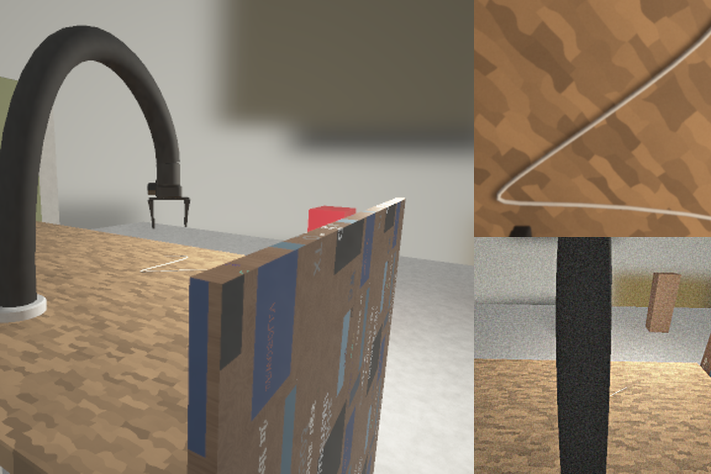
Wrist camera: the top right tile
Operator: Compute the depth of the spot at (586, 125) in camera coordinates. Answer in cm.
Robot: 19.9 cm or so.
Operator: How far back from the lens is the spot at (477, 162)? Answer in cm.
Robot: About 20.8 cm from the camera.
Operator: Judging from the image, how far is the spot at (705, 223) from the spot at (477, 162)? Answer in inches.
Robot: roughly 7.0 in
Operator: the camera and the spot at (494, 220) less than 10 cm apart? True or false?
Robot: false
